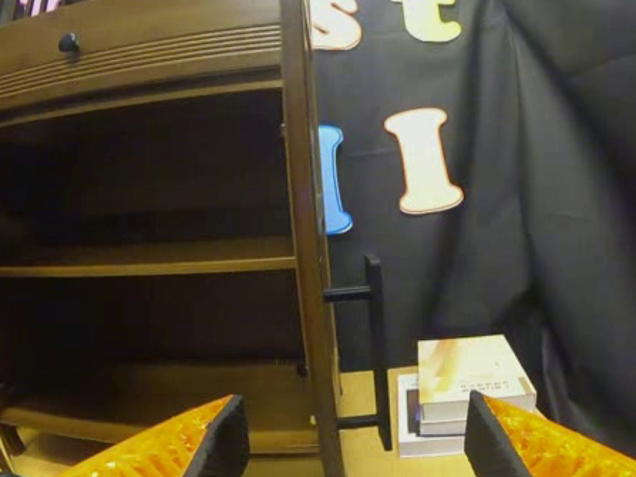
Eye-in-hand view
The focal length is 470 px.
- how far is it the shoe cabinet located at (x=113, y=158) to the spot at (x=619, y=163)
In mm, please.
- Approx. 196 mm.
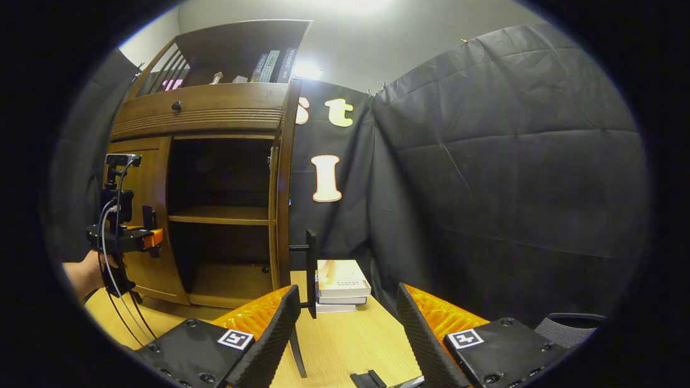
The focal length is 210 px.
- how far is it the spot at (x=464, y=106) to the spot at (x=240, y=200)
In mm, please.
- Approx. 204 mm.
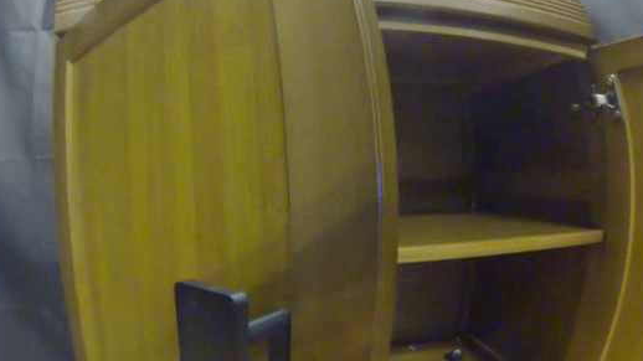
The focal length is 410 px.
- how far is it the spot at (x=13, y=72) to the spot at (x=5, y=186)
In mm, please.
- Approx. 141 mm.
